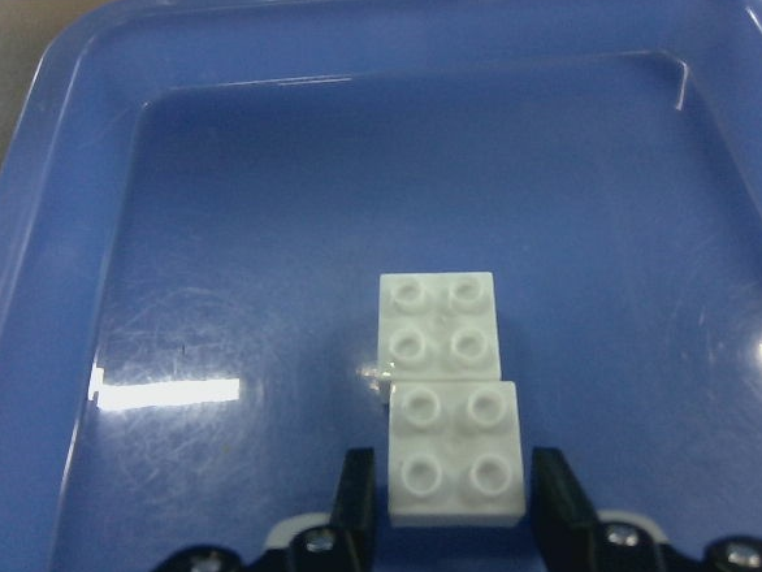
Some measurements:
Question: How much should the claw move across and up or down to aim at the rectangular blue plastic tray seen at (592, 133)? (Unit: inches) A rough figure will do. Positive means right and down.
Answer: [2, -4]

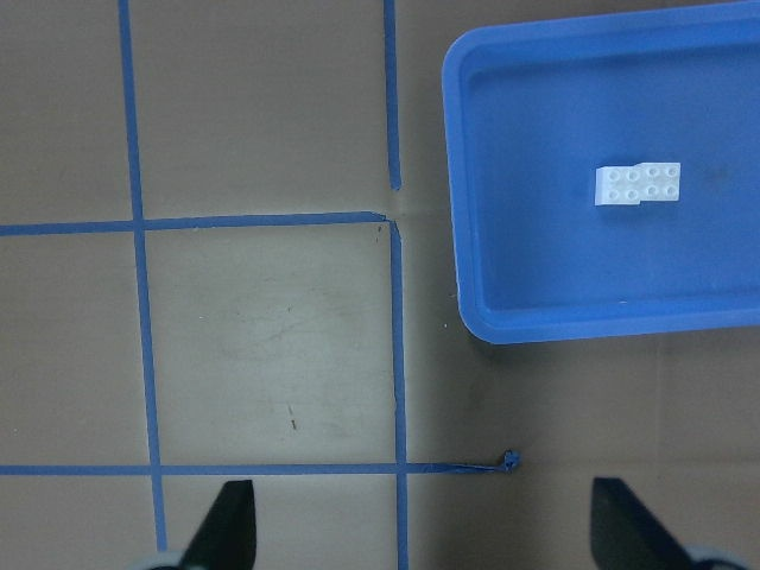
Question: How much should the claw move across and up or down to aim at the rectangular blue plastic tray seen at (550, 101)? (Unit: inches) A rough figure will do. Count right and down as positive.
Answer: [5, -7]

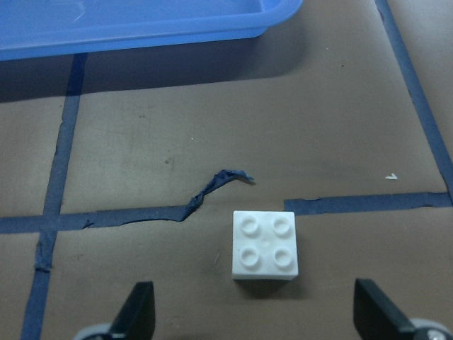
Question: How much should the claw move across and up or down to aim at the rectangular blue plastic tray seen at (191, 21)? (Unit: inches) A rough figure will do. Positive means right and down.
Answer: [-1, -6]

